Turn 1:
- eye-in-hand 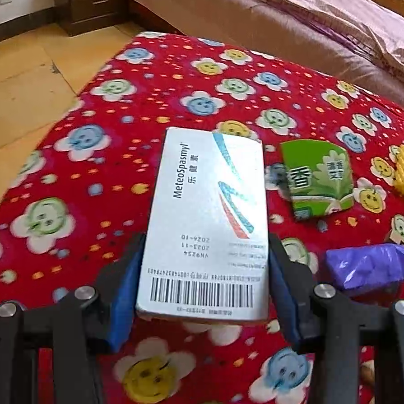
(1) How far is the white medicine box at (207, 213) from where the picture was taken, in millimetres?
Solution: 111
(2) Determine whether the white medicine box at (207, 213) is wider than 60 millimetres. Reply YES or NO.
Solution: NO
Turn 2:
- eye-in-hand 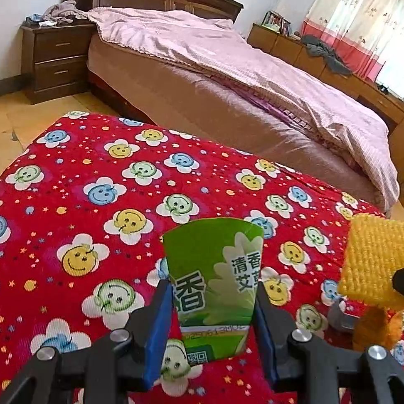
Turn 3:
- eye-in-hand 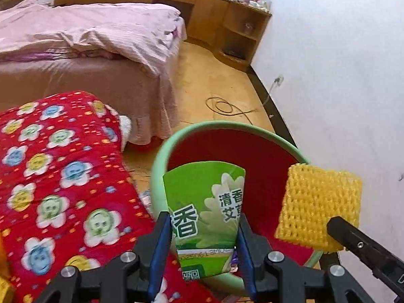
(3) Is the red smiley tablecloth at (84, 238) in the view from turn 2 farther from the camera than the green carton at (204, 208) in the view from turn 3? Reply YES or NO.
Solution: YES
